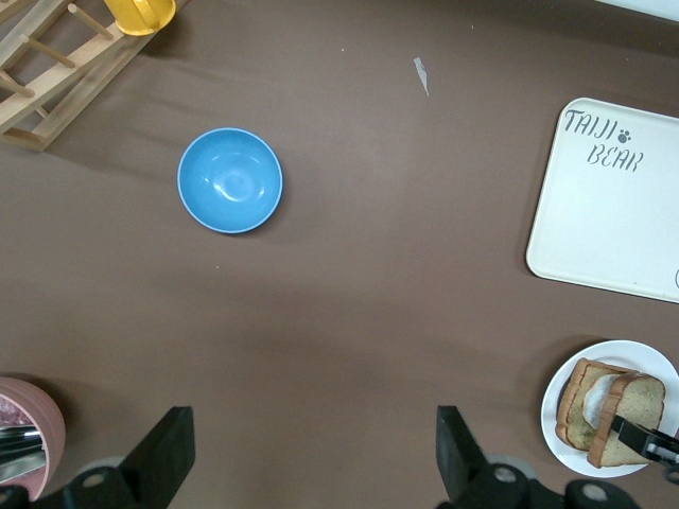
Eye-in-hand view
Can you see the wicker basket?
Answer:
No.
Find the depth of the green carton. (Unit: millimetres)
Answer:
I don't see any green carton in this image.
